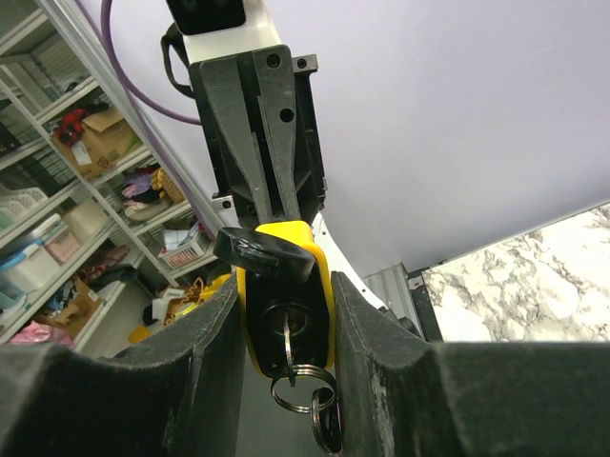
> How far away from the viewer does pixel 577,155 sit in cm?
69.4
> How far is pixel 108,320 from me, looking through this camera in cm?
235.5
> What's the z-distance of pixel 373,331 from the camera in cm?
8.7
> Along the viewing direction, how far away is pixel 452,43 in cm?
60.8
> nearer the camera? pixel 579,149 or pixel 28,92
pixel 579,149
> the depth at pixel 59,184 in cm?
229.0
